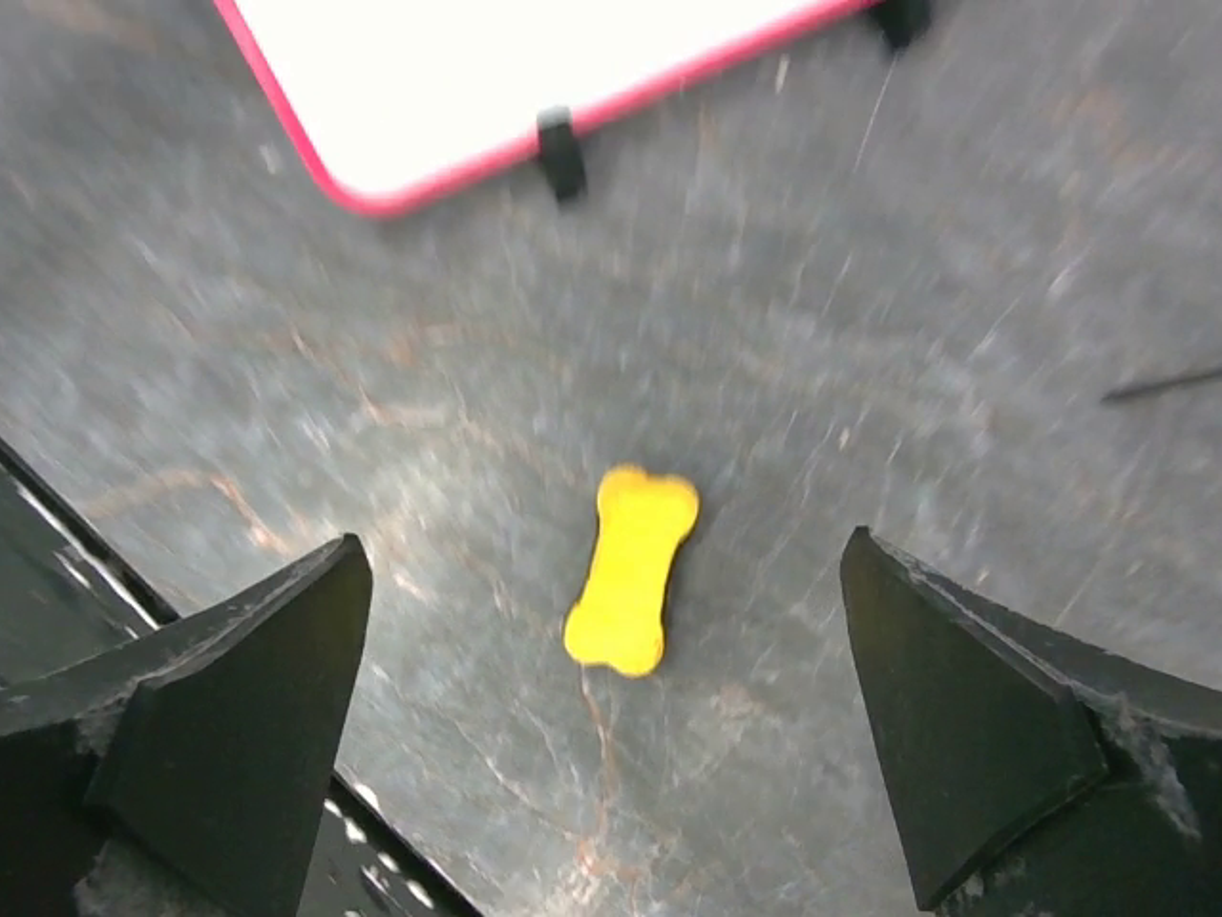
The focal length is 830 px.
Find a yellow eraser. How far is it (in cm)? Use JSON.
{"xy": [644, 501], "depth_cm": 30.5}
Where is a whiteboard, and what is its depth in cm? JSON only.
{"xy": [413, 86], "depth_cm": 30.1}
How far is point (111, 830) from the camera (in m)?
0.072
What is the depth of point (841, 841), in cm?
30.0
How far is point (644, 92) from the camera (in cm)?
32.7
